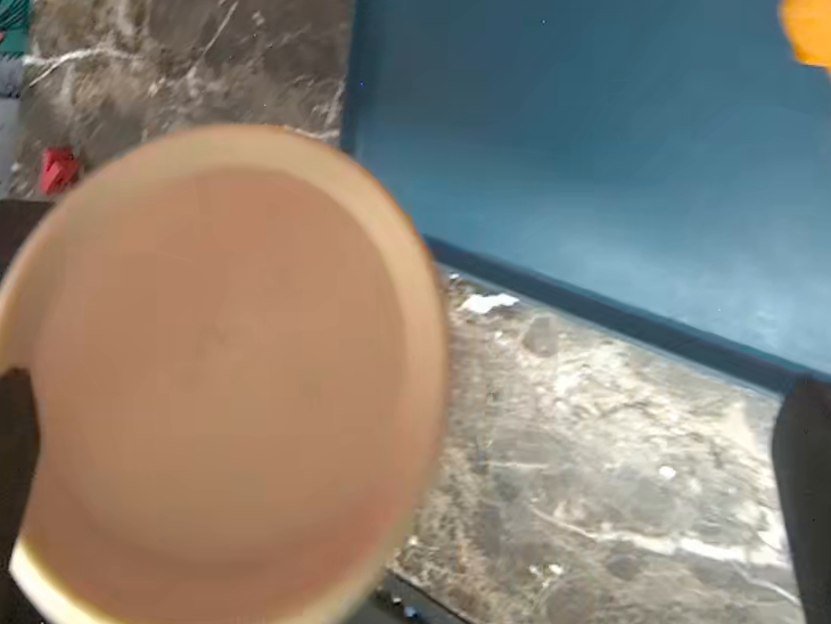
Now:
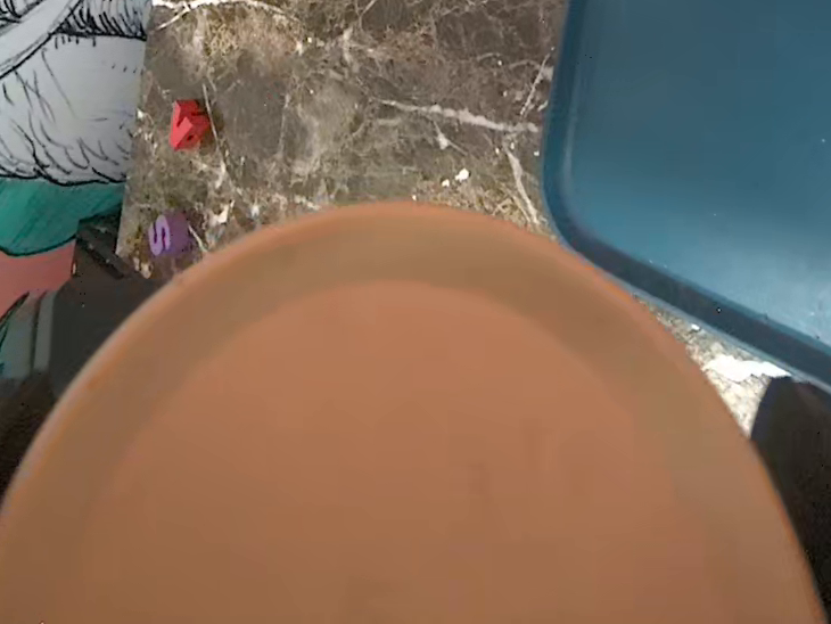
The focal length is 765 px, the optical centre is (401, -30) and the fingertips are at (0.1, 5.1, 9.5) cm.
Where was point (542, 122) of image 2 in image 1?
[342, 126]
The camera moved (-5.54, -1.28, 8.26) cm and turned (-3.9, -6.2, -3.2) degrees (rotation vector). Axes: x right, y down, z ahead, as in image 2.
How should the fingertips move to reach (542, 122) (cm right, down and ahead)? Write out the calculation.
In image 1: (342, 126)
Lens distortion: small
With the camera's turn undone = (342, 126) rotated by (3.9, 6.2, 3.2) degrees = (418, 71)
Disparity in x = 418 − 542 = -124 px
Pixels from centre = 418 − 401 = 17 px
Depth = (focal length × move right − pixels from centre × move ahead) ÷ disparity = (765 × (-5.54) − 17 × 8.26) ÷ (-124) = (-4238.1 − 140.42) ÷ (-124) = -4378.52 ÷ (-124) = 35.3 cm
Right of the camera ≈ 6.5 cm
Down from the camera ≈ 6.5 cm
From the fingertips = (right, down, depth) − fingertips = (6.5, 6.5, 35.3) − (0.1, 5.1, 9.5) = (6.4, 1.4, 25.8) cm
Between the fingers? no
